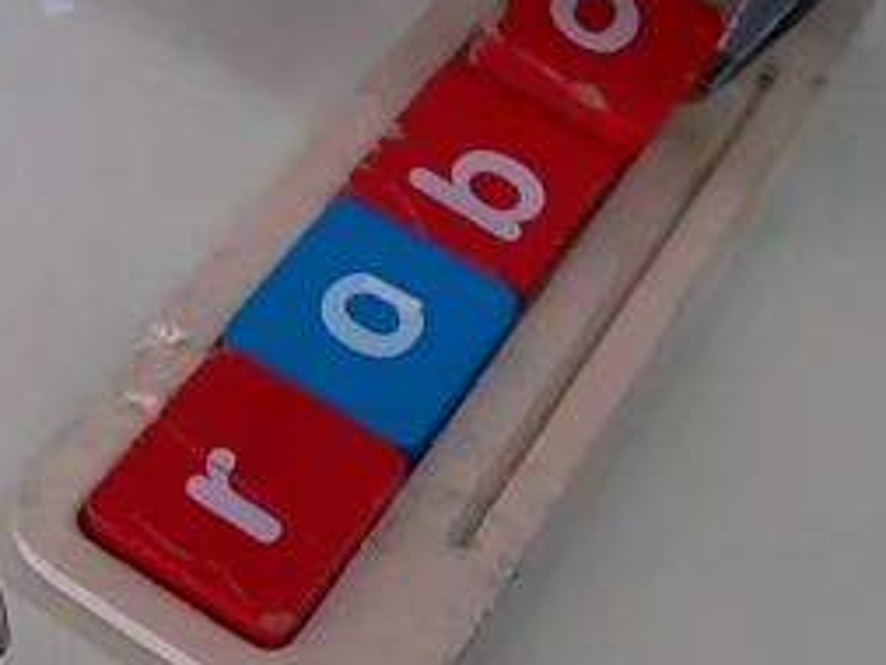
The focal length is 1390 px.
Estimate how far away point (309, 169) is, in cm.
20.2
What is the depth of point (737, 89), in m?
0.214
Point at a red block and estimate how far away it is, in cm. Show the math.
Position in the image: (250, 495)
Opposite edges: (148, 431), (345, 558)
Size in pixels = √((345 − 148)² + (558 − 431)²) = 234 px
True size ≈ 3.0 cm
Distance from the camera = focal length × true size / size in pixels = 1390 × 3.0 / 234 = 17.8 cm
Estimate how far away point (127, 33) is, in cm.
21.2
